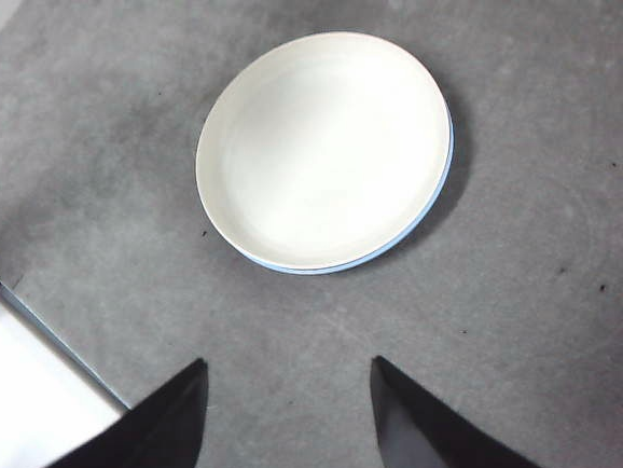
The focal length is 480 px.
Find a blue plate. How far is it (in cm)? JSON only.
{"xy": [440, 183], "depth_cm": 34.2}
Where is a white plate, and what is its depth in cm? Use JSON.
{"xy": [323, 146], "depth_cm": 40.9}
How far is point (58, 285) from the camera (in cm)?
46.9
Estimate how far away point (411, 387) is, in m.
0.10
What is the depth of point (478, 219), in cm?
34.6
